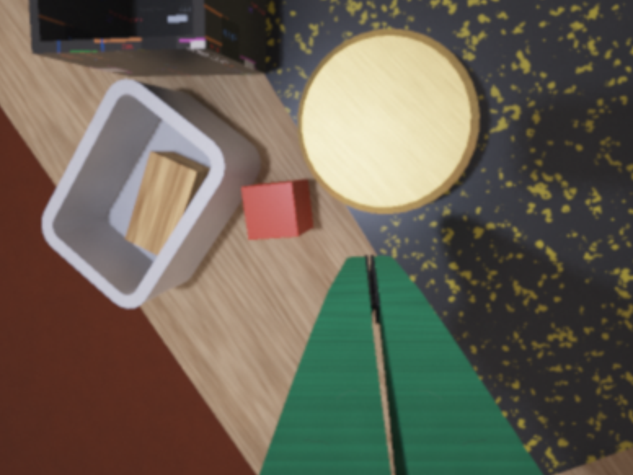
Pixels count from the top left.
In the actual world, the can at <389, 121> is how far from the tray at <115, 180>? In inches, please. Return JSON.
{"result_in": 6.9}

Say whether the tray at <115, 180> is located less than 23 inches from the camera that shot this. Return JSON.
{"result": true}

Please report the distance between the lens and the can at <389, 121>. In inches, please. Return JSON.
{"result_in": 7.6}

